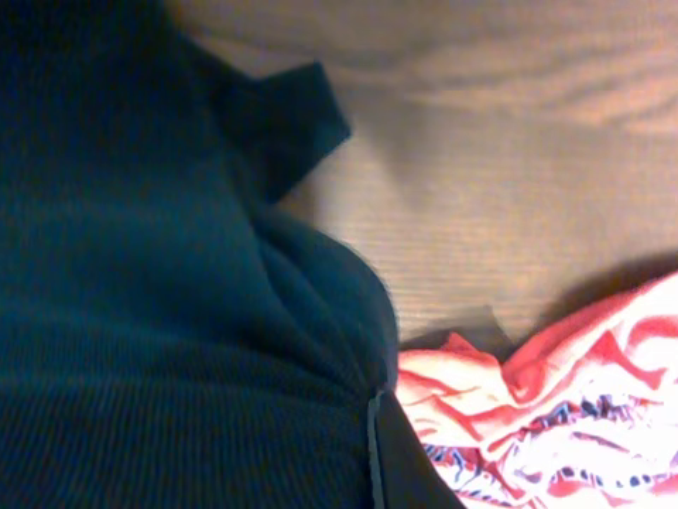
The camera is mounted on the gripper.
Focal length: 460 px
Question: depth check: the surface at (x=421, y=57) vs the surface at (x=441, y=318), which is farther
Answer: the surface at (x=441, y=318)

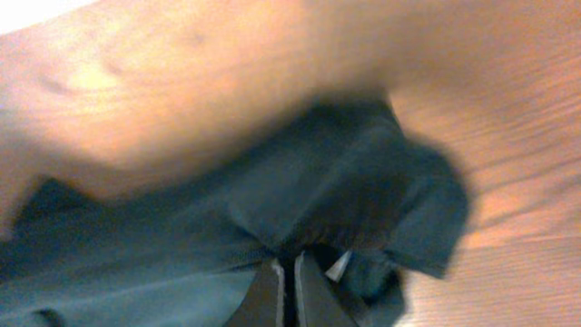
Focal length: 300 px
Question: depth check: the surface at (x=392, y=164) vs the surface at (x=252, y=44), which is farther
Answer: the surface at (x=252, y=44)

